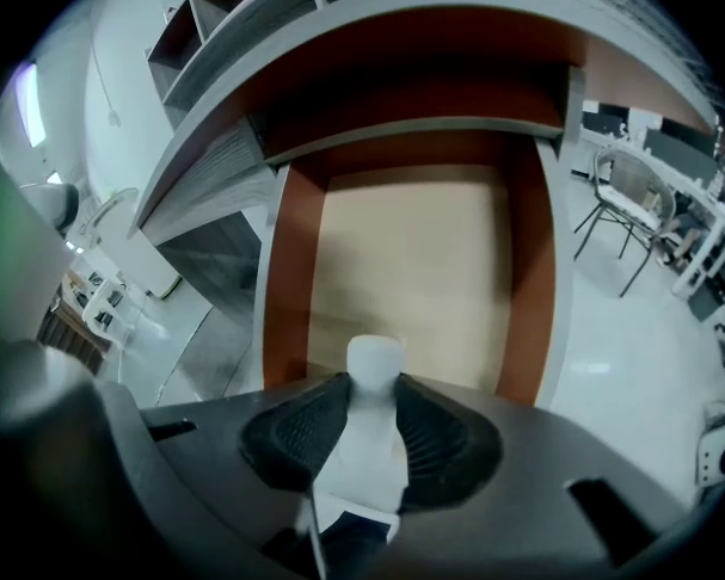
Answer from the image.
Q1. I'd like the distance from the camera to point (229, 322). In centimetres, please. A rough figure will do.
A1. 67 cm.

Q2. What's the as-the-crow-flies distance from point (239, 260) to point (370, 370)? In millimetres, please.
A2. 772 mm.

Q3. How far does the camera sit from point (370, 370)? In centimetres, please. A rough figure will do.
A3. 10 cm.

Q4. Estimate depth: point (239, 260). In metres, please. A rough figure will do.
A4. 0.66 m.

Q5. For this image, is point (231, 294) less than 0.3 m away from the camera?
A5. No.

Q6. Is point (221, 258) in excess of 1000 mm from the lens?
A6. No.

